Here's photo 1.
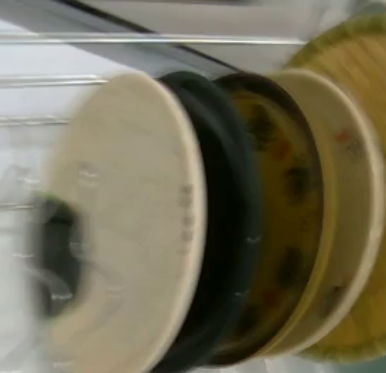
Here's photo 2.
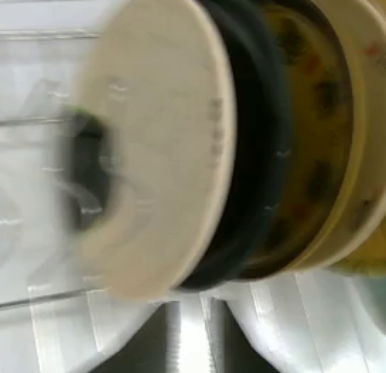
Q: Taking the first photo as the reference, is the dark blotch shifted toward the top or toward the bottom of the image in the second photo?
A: toward the top
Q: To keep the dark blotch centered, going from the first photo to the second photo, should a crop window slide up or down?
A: up
